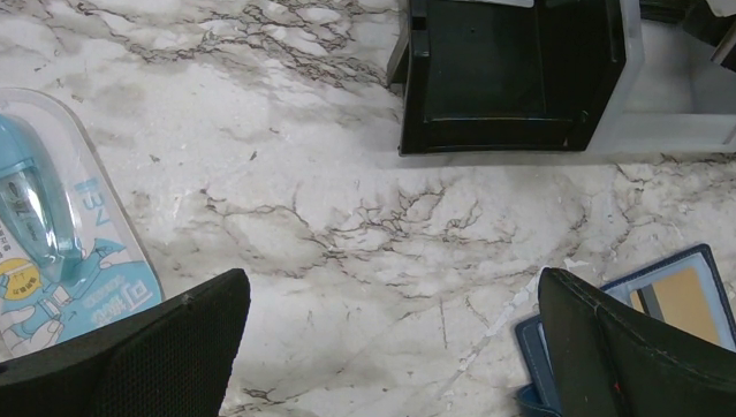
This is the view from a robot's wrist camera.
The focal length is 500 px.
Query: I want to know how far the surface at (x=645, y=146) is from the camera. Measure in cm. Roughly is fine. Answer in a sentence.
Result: The surface at (x=645, y=146) is at a depth of 31 cm.
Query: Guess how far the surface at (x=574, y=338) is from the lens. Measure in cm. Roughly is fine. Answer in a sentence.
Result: Looking through the camera, the surface at (x=574, y=338) is about 11 cm away.
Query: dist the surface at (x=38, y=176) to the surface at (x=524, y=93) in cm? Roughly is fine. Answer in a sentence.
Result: The vector from the surface at (x=38, y=176) to the surface at (x=524, y=93) has a length of 29 cm.
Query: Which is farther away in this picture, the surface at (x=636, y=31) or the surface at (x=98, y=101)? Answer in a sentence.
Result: Between the surface at (x=636, y=31) and the surface at (x=98, y=101), the more distant from the lens is the surface at (x=98, y=101).
